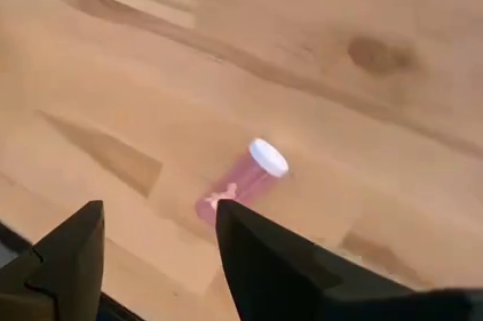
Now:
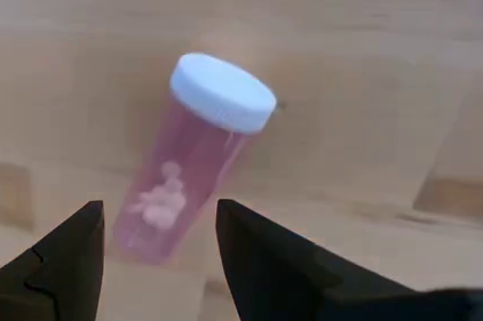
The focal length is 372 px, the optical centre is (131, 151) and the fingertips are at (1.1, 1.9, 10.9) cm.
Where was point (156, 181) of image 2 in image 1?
[222, 189]
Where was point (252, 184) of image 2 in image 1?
[267, 205]
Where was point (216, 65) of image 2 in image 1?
[269, 146]
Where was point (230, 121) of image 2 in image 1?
[270, 171]
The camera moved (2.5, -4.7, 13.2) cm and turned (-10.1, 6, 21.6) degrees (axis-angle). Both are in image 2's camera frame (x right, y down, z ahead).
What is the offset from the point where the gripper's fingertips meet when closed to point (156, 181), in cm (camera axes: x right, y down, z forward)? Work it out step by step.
Match in image 1: (222, 189)
Lens distortion: small
Corrected for the turn = (222, 189) rotated by (10.1, -6, -21.6) degrees = (178, 96)
Shift in y = 96 − 181 = -85 px
Pixels from centre = 96 − 151 = -55 px
Depth = (focal length × move down − pixels from centre × move ahead) ÷ shift = (372 × (-4.7) − (-55) × 13.2) ÷ (-85) = (-1748.4 − (-726)) ÷ (-85) = -1022.4 ÷ (-85) = 12.0 cm
Right of the camera = (x − centre x) × depth ÷ focal length = (156 − 131) × 12.0 ÷ 372 = 0.8 cm
Down from the camera = (y − centre y) × depth ÷ focal length = (181 − 151) × 12.0 ÷ 372 = 1.0 cm
Offset = (right, down, depth) − fingertips = (0.8, 1.0, 12.0) − (1.1, 1.9, 10.9) = (-0.3, -0.9, 1.1) cm
Between the fingers? maybe
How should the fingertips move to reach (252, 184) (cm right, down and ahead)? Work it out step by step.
Match in image 1: (267, 205)
Lens distortion: small
Corrected for the turn = (267, 205) rotated by (10.1, -6, -21.6) degrees = (223, 95)
Shift in y = 95 − 184 = -89 px
Pixels from centre = 95 − 151 = -56 px
Depth = (focal length × move down − pixels from centre × move ahead) ÷ shift = (372 × (-4.7) − (-56) × 13.2) ÷ (-89) = (-1748.4 − (-739.2)) ÷ (-89) = -1009.2 ÷ (-89) = 11.3 cm
Right of the camera = (x − centre x) × depth ÷ focal length = (252 − 131) × 11.3 ÷ 372 = 3.7 cm
Down from the camera = (y − centre y) × depth ÷ focal length = (184 − 151) × 11.3 ÷ 372 = 1.0 cm
Offset = (right, down, depth) − fingertips = (3.7, 1.0, 11.3) − (1.1, 1.9, 10.9) = (2.6, -0.9, 0.4) cm
Between the fingers? maybe
